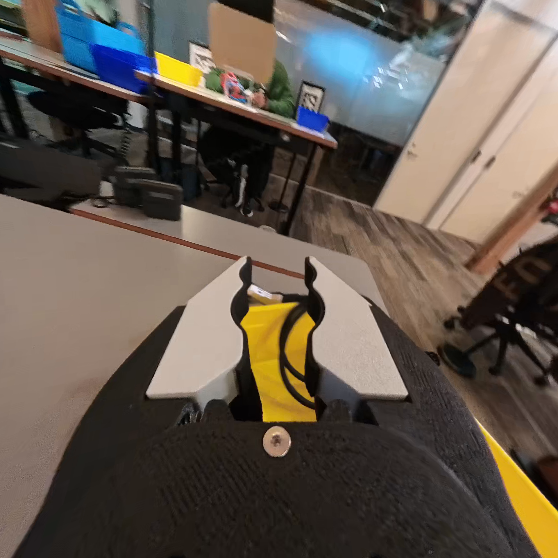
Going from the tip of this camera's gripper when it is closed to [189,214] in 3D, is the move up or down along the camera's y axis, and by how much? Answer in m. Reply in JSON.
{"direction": "up", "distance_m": 0.151}

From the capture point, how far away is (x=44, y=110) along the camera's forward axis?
5.966ft

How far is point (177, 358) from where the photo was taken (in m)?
0.07

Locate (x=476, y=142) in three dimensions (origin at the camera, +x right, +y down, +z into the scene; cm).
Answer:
(278.2, -192.9, 330.3)

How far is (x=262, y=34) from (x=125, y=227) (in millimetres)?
1338

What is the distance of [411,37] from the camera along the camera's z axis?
9.010 ft

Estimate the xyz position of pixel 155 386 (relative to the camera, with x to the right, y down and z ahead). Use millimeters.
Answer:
(-34, 30, 65)

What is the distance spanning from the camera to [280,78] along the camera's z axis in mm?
1823

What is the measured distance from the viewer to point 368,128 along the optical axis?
3303 millimetres

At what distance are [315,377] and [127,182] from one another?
58.1cm

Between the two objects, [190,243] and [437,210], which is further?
[437,210]

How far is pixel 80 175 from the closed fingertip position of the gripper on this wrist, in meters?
0.62

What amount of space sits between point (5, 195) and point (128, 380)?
630mm

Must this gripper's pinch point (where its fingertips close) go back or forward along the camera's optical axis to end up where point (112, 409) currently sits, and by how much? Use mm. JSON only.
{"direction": "back", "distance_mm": 94}

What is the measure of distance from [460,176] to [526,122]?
2.902 ft

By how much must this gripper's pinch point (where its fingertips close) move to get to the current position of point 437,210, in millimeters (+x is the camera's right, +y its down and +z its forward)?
(2591, -1110, 3672)

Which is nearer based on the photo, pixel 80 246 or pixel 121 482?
pixel 121 482

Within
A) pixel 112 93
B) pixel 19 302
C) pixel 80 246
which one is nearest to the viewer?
pixel 19 302

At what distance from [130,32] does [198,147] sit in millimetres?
872

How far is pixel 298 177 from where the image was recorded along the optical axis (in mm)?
3769

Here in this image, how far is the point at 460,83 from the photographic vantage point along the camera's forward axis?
2.93m

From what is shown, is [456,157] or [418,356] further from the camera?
[456,157]

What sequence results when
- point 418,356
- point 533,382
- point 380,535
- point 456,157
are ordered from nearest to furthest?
point 380,535
point 418,356
point 533,382
point 456,157

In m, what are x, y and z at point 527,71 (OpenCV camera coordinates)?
(3.020, -2.523, 2.840)

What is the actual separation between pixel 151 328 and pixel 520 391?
222.5 centimetres

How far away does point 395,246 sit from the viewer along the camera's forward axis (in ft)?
9.46

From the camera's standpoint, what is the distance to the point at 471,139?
10.774ft
